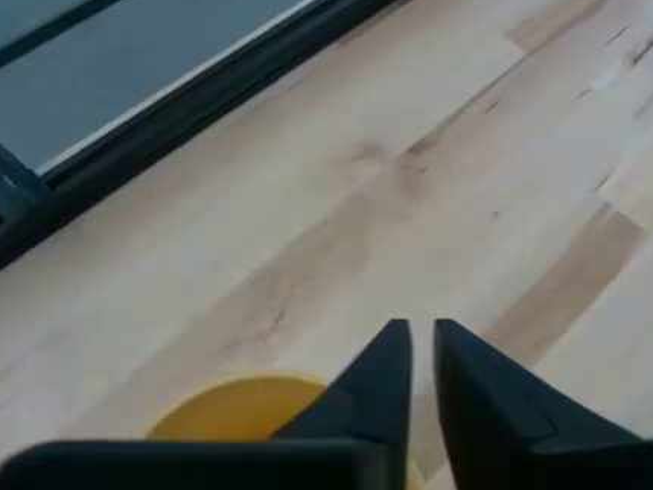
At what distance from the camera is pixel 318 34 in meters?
0.332

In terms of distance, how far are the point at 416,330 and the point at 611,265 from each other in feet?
0.369

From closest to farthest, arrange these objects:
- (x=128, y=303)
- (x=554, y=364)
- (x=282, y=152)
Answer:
(x=554, y=364)
(x=128, y=303)
(x=282, y=152)

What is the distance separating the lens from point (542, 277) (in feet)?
0.827

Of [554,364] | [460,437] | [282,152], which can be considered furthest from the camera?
[282,152]

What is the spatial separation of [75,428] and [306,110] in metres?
0.217

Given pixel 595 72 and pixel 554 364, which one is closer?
pixel 554 364

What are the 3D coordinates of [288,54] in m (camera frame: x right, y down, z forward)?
(-0.024, -0.123, 0.326)

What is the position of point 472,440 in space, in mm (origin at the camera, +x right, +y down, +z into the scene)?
(23, 30, 74)

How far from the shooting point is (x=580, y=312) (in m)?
0.241

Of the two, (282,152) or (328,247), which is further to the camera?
(282,152)

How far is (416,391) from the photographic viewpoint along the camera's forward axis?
234 mm

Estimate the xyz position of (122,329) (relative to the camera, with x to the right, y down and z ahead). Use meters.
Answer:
(-0.105, 0.044, 0.266)

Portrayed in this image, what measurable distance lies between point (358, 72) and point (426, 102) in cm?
5.2

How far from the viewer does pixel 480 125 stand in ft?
0.986

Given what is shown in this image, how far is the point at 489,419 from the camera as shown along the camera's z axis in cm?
6.5

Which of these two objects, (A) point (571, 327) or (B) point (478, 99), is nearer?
(A) point (571, 327)

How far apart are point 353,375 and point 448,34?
0.320 m

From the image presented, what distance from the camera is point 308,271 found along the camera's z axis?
0.269 m

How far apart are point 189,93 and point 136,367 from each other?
0.169 metres

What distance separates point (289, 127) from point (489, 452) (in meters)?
0.272

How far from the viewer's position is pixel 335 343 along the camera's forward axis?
25.0 cm

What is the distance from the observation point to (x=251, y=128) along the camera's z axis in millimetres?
317
